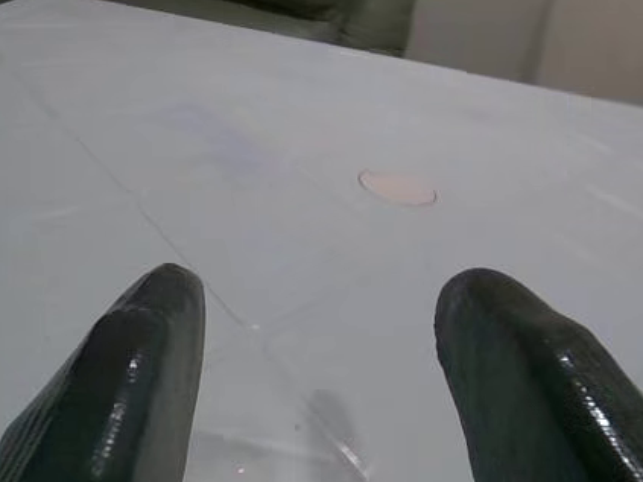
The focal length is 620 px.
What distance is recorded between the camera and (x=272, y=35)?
743 mm

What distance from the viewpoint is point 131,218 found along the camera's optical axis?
289 millimetres

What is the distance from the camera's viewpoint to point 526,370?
74 millimetres

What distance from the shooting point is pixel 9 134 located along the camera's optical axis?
13.42 inches

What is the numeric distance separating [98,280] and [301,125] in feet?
0.822

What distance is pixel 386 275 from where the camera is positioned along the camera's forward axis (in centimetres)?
29.5

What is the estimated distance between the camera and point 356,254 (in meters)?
0.306

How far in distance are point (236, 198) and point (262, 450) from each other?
0.172m

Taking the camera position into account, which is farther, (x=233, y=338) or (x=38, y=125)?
(x=38, y=125)

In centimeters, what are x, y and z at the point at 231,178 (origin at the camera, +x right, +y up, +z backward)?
(-5.2, 3.6, -35.4)

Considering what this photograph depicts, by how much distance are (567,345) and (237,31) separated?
723 millimetres

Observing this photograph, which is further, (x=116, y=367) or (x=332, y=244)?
(x=332, y=244)

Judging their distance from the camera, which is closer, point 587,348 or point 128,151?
point 587,348

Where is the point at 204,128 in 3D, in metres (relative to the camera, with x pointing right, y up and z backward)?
(-0.080, 0.076, -0.415)

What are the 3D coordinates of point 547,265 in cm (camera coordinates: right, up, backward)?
(12.2, -1.3, -34.3)

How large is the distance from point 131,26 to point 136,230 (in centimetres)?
45.7

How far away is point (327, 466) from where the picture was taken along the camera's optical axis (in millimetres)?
188

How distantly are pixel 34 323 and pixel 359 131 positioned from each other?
1.032 feet

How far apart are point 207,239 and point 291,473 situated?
134 millimetres

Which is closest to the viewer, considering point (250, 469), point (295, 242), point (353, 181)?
point (250, 469)

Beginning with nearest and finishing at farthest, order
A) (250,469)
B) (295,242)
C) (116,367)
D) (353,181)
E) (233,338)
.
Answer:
(116,367) → (250,469) → (233,338) → (295,242) → (353,181)

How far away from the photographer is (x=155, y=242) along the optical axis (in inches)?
10.84

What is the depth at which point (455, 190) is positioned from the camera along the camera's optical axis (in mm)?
409
